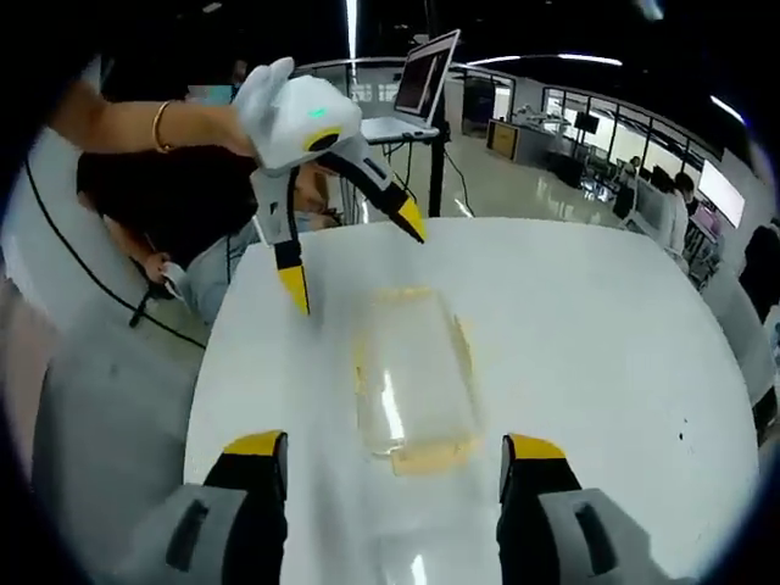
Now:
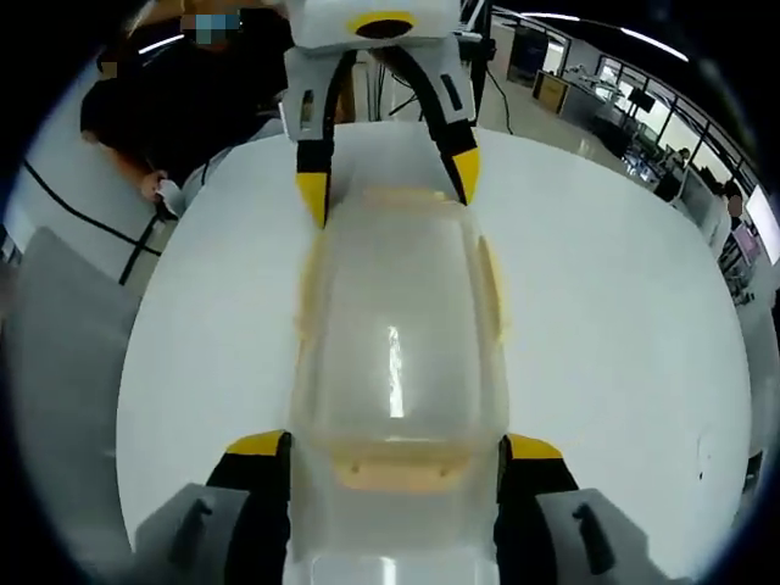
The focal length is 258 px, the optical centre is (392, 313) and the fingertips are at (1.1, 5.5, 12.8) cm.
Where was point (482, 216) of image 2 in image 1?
[453, 297]
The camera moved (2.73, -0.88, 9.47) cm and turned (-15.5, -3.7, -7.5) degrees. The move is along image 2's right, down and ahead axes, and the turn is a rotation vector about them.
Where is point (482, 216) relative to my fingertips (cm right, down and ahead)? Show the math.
Same point in image 1: (453, 297)
Lens distortion: too large to triangulate
Depth by eye ≈ 19.1 cm
Right of the camera ≈ 7.4 cm
Down from the camera ≈ -8.0 cm
From the fingertips = (right, down, depth) - fingertips = (7.4, -8.0, 19.1) - (1.1, 5.5, 12.8) = (6.3, -13.5, 6.3) cm
Would the fingertips close on that exact spot? no
